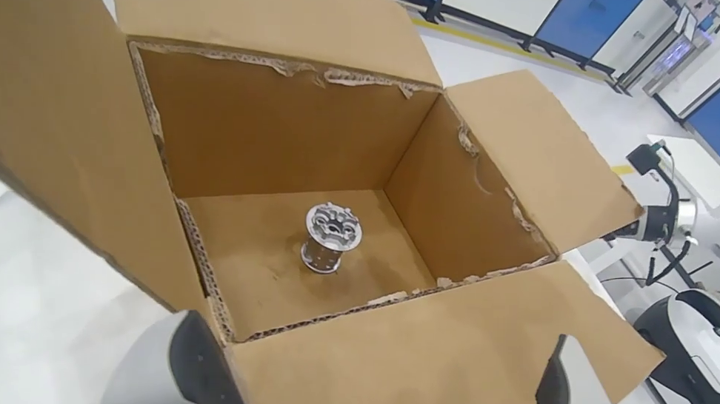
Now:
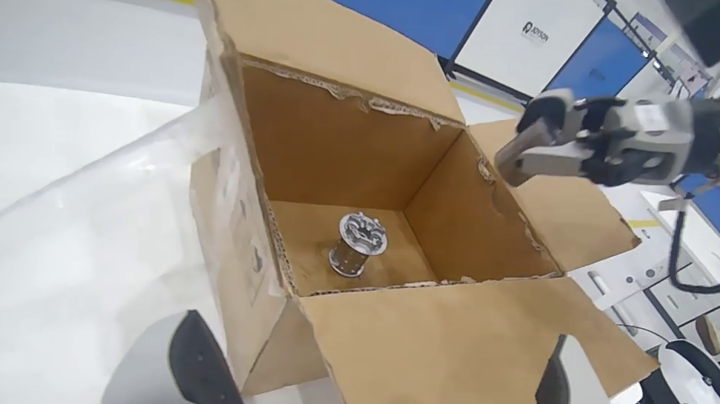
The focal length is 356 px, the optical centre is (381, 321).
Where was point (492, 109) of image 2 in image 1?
[486, 52]
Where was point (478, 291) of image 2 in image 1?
[457, 297]
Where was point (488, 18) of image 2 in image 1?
out of view
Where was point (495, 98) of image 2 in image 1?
[489, 40]
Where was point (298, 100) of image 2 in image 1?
[239, 82]
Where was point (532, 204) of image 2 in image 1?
[520, 177]
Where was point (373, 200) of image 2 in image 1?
[347, 181]
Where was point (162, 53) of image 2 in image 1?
hidden
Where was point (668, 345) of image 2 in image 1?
[678, 296]
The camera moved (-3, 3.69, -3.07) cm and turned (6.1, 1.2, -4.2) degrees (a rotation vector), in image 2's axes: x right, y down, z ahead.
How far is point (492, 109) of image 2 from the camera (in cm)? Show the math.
Match in image 1: (486, 52)
Lens distortion: too large to triangulate
Depth by eye: about 293.0 cm
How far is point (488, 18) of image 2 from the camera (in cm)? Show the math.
Match in image 1: out of view, so can't triangulate
Depth by eye: about 253.4 cm
